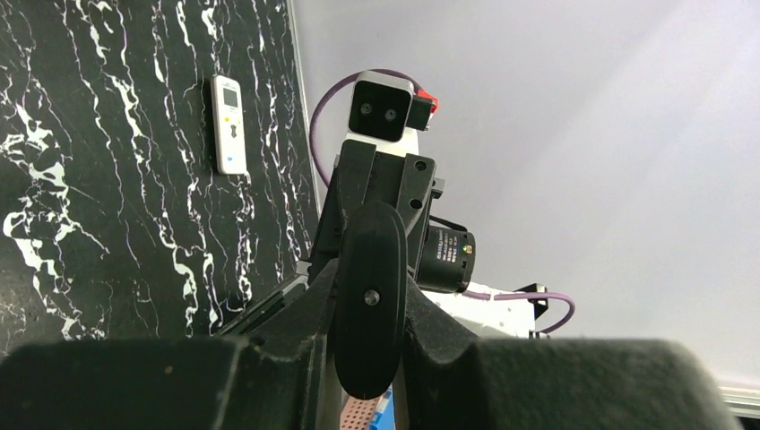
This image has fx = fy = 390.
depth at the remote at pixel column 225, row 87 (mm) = 526
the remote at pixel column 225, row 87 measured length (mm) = 131
